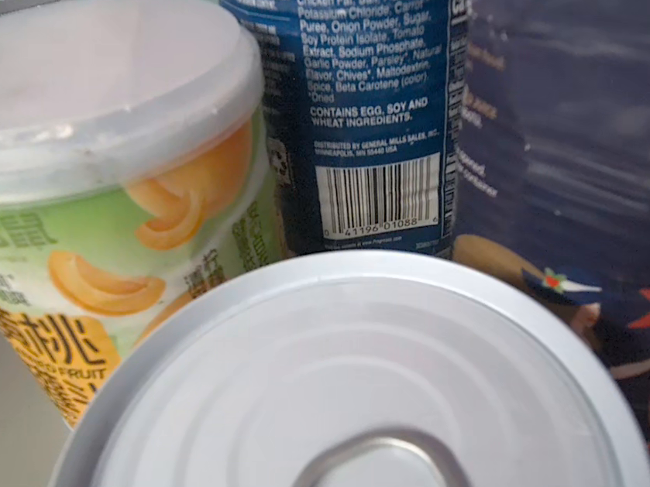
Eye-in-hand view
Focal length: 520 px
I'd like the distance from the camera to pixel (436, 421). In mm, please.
67 millimetres.

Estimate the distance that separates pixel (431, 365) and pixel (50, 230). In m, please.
0.068 metres.

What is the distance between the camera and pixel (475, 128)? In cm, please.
9.7 centimetres.

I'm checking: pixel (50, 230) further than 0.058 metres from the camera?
Yes.

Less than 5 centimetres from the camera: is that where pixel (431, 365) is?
No.

